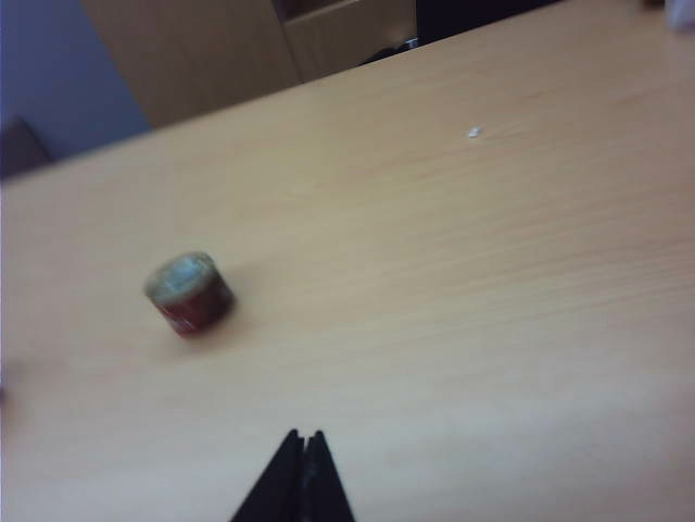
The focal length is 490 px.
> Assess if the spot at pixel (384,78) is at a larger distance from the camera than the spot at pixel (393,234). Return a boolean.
True
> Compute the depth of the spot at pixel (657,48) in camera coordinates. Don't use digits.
Fifty centimetres.
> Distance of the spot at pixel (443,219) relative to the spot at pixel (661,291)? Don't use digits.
Sixteen centimetres.
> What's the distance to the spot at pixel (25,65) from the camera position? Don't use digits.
Two hundred three centimetres.
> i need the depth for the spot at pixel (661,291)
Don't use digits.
Twenty-six centimetres.
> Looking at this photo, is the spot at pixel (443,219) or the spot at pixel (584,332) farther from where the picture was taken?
The spot at pixel (443,219).
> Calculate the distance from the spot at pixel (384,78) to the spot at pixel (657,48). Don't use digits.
Thirty-five centimetres.
